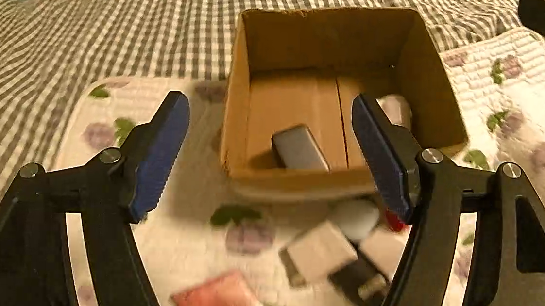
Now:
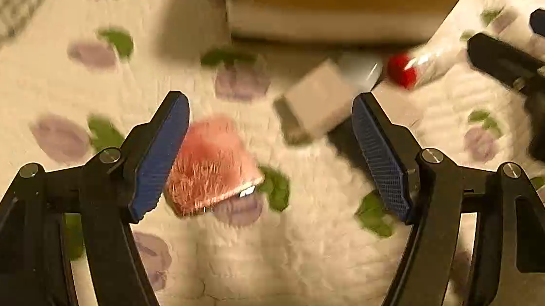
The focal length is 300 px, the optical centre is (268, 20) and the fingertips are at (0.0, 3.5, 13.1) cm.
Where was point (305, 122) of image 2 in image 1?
[306, 275]
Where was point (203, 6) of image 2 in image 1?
[209, 160]
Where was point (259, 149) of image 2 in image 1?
[267, 293]
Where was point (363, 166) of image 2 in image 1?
[356, 300]
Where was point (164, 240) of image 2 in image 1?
out of view
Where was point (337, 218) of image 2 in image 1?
out of view
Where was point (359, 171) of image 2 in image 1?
[353, 303]
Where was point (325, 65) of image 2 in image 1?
[323, 225]
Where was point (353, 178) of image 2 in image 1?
out of view
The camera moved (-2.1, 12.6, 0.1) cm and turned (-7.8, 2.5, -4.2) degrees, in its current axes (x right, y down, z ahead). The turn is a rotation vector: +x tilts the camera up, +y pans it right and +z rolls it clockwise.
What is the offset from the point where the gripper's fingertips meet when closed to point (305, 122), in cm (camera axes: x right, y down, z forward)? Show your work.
Match in image 1: (306, 275)
Lens distortion: too large to triangulate
Estimated depth: about 23.5 cm
Right of the camera: about 3.1 cm
Down from the camera: about 8.4 cm
From the fingertips = (right, down, depth) - fingertips = (3.1, 8.4, 23.5) - (0.0, 3.5, 13.1) = (3.1, 4.9, 10.4) cm
Between the fingers? no
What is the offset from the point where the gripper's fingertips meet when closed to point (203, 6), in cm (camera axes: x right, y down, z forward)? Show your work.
Match in image 1: (209, 160)
Lens distortion: too large to triangulate
Estimated depth: about 32.3 cm
Right of the camera = (x - centre x) * depth / focal length = (203 - 268) * 32.3 / 300 = -7.0 cm
Down from the camera = (y - centre y) * depth / focal length = (6 - 20) * 32.3 / 300 = -1.5 cm
From the fingertips = (right, down, depth) - fingertips = (-7.0, -1.5, 32.3) - (0.0, 3.5, 13.1) = (-7.0, -5.0, 19.2) cm
Between the fingers? no
